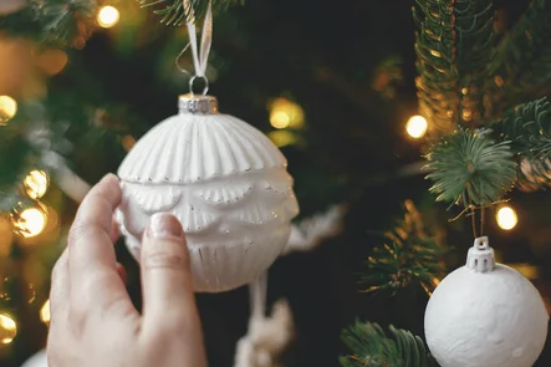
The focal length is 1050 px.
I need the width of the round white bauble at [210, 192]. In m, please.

0.086

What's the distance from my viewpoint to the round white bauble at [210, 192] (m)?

0.503

